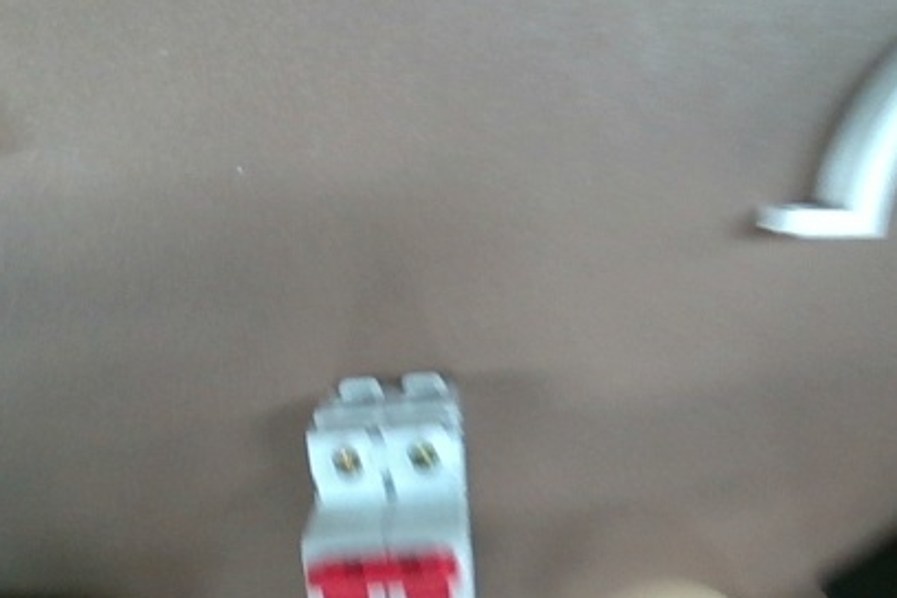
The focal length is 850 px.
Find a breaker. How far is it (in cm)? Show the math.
Position in the image: (392, 555)
Edge pixels: (301, 557), (472, 544)
Apparent span = √((472 - 301)² + (557 - 544)²) = 171 px
True span ≈ 3.7 cm
Depth = focal length × true span / apparent span = 850 × 3.7 / 171 = 18.4 cm
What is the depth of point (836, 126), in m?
0.217
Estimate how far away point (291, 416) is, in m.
0.240
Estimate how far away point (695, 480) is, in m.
0.249
